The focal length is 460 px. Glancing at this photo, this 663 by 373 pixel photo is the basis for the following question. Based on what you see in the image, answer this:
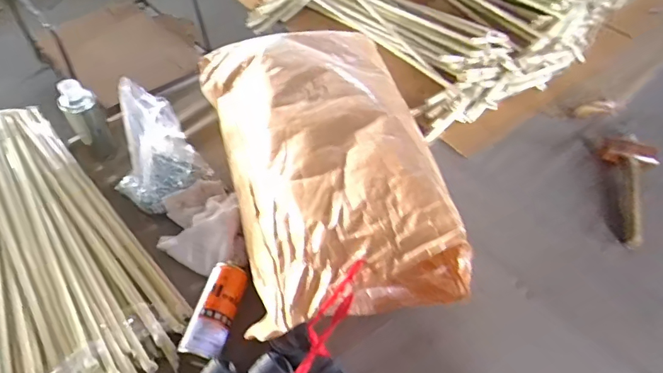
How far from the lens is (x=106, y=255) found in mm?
823

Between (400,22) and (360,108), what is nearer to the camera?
(360,108)

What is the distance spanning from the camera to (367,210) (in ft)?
2.181

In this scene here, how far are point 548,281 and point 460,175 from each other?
11.89 inches

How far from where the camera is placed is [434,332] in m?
0.786

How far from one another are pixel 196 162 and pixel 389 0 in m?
0.783

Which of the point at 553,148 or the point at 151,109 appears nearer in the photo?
the point at 151,109

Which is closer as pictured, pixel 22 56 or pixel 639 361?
pixel 639 361

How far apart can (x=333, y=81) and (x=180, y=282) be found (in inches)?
18.92

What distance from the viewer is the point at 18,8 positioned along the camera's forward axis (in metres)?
2.194

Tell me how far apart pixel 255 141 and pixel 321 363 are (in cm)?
39.7

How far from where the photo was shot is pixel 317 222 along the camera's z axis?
675 mm

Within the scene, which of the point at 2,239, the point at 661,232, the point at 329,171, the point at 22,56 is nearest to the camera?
the point at 329,171

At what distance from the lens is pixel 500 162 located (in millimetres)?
1151

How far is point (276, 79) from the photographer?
0.877 m

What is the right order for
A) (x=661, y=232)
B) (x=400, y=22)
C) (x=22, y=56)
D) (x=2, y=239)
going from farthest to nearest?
(x=22, y=56) > (x=400, y=22) > (x=661, y=232) > (x=2, y=239)

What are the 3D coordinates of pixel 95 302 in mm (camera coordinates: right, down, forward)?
(-391, 192, 759)

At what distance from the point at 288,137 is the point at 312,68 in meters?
0.196

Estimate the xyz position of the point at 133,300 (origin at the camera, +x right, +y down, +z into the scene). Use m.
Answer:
(-0.336, 0.194, 0.777)

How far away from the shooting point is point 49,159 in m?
0.934

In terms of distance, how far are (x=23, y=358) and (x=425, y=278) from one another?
66.5cm

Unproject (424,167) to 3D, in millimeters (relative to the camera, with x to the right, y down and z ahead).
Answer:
(140, -28, 691)

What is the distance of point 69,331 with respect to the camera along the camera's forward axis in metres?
0.727
